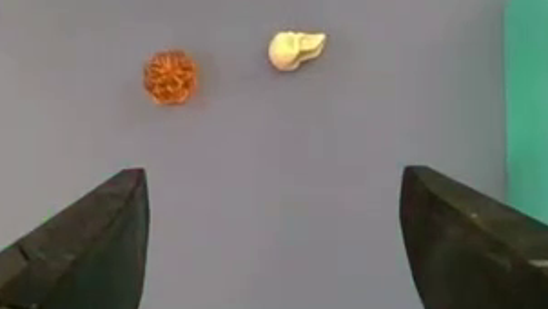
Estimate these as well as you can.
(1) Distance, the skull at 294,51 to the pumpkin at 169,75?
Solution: approximately 0.054 metres
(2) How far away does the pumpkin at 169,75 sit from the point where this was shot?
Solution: approximately 0.248 metres
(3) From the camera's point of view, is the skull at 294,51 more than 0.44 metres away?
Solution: no
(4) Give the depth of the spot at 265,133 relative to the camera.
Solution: approximately 0.253 metres
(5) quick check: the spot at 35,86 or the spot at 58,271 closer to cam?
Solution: the spot at 58,271
